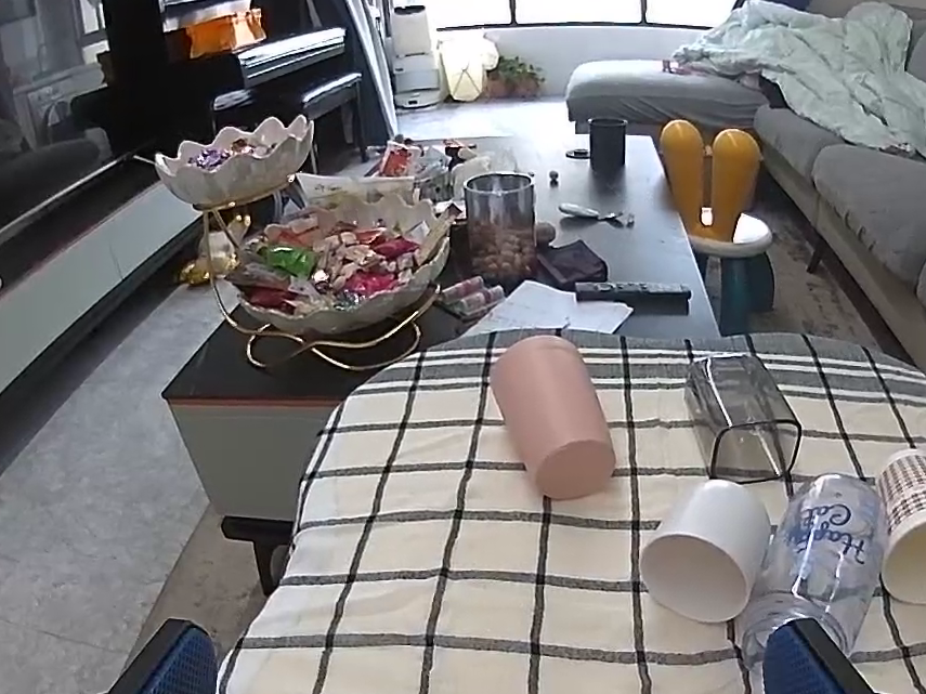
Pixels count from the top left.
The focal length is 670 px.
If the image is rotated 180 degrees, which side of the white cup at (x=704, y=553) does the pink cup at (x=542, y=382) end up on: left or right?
right

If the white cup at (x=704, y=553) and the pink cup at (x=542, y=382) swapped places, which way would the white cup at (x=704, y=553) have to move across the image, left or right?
left

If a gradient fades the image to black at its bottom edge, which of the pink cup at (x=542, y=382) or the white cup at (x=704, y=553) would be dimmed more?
the white cup

